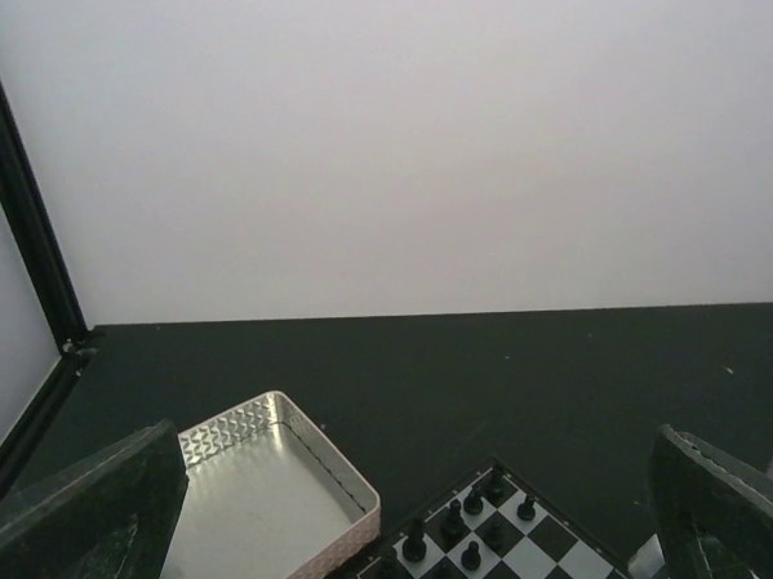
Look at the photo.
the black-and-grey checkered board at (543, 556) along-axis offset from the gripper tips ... 20 cm.
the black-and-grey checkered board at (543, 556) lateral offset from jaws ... Right 10 cm.
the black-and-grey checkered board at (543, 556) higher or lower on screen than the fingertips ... Lower.
